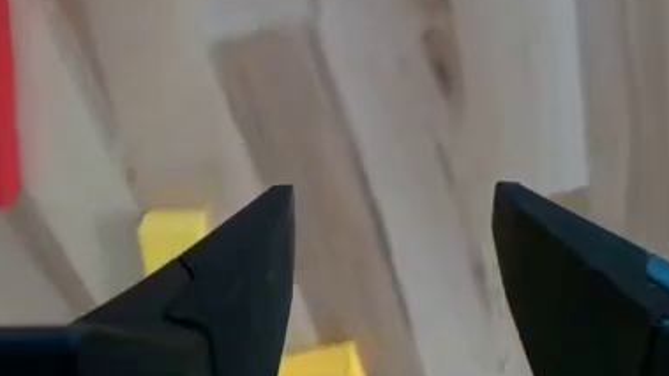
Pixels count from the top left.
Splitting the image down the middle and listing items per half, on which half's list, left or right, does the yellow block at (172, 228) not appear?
right
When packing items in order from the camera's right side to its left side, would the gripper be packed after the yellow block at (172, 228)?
no
